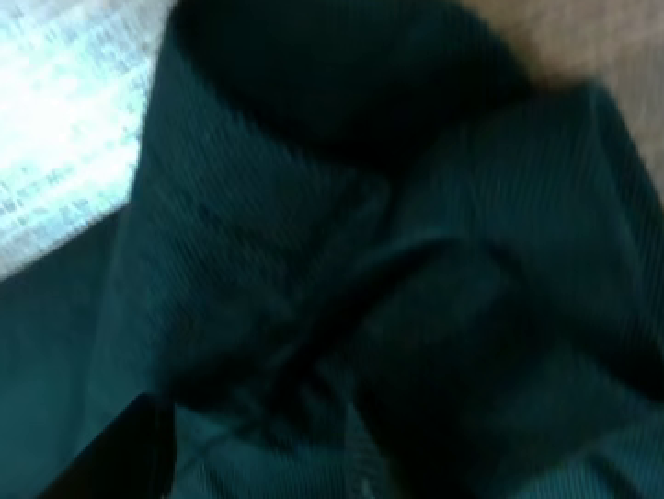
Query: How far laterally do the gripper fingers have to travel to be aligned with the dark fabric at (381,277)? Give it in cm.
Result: Right by 2.0 cm.
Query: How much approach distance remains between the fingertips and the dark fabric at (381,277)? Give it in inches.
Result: Roughly 0.5 in.
